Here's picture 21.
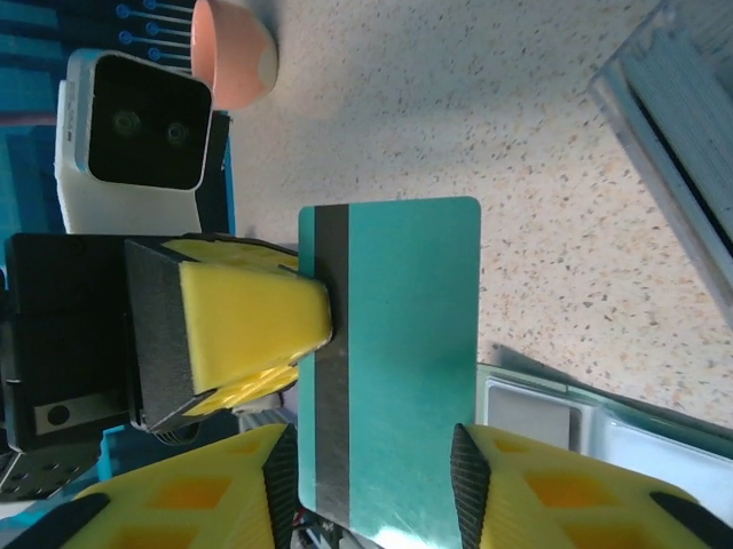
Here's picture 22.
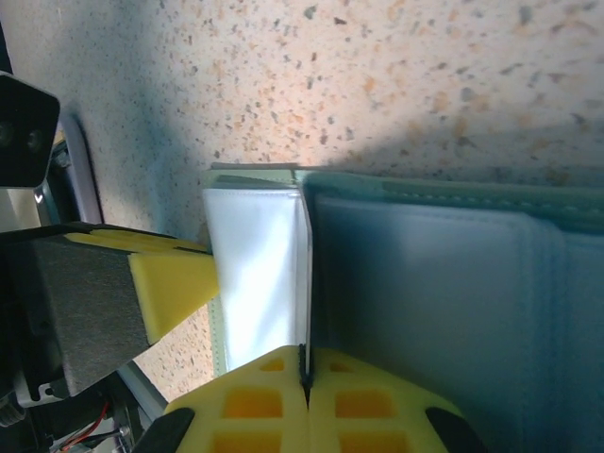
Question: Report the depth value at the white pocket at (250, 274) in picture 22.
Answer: 14.2 centimetres or so.

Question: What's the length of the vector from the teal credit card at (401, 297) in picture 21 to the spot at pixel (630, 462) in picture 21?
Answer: Roughly 17.0 centimetres in a straight line.

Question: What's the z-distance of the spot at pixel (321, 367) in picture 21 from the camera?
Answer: Approximately 12.3 centimetres.

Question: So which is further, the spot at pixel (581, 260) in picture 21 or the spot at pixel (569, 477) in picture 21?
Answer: Farther: the spot at pixel (581, 260) in picture 21

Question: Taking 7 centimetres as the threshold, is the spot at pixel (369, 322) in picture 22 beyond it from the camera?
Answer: Yes.

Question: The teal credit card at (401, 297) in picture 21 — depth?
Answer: Somewhere near 10.7 centimetres.

